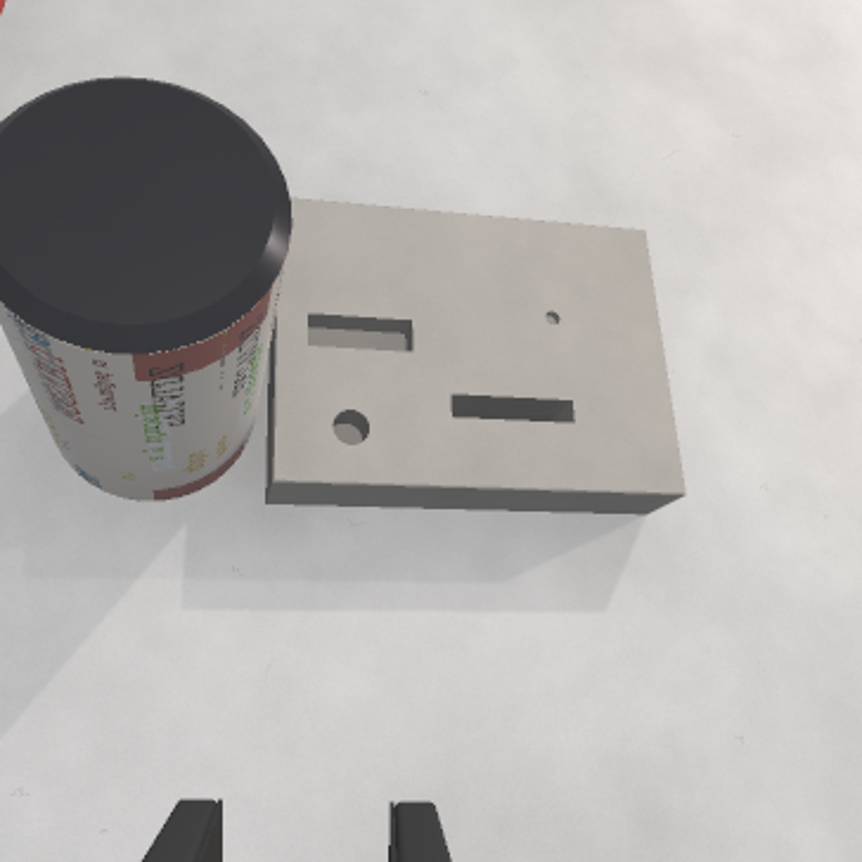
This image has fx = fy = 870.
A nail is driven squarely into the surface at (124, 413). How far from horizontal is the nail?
0 deg

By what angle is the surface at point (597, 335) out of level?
0 deg

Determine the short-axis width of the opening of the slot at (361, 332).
1.2cm

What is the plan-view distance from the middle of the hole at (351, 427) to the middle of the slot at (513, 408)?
5.4cm

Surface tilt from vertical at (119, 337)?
45 deg

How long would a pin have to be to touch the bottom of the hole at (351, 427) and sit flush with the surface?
1.3cm

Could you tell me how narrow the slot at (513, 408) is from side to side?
0.8cm

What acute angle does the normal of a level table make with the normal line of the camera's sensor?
24 deg

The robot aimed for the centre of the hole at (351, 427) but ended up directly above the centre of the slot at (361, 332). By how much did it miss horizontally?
3.3cm

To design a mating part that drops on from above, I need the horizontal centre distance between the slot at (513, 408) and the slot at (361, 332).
5.5cm

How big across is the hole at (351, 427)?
1.2cm

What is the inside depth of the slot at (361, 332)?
1.0cm

